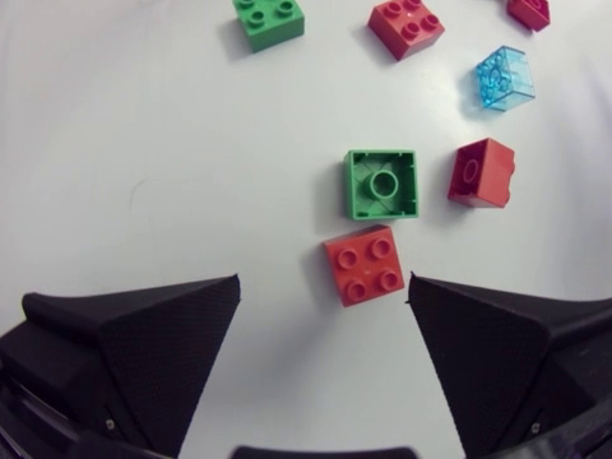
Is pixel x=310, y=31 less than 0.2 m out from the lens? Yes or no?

yes

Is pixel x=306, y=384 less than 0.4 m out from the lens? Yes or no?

yes

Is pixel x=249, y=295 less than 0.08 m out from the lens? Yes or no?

no

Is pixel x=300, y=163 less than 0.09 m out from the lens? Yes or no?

no

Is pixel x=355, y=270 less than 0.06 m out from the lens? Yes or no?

no

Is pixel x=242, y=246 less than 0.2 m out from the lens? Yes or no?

yes

